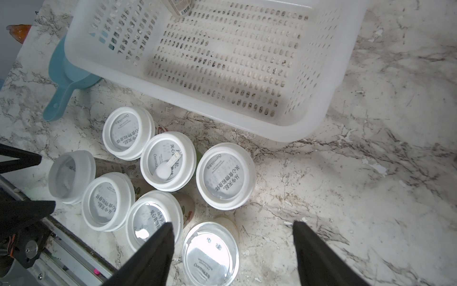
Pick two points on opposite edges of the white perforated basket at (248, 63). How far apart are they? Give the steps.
Real size ≈ 29.4 cm
Edge pixels: (88, 70), (345, 70)
Apparent size = 345 − 88 = 257 px
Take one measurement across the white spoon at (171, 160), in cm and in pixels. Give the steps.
Real size ≈ 3.9 cm
Edge pixels: (159, 177), (178, 151)
Apparent size = √((178 − 159)² + (177 − 151)²) = 32 px
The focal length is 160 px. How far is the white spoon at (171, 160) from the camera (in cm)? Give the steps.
Depth = focal length × real size ÷ apparent size = 160 × 3.9 ÷ 32 = 19.5 cm
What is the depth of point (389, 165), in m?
0.214
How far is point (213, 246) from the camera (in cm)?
18.7
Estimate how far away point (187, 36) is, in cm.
30.1
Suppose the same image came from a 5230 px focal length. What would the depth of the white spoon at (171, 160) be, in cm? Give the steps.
Depth = focal length × real size ÷ apparent size = 5230 × 3.9 ÷ 32 = 637.4 cm
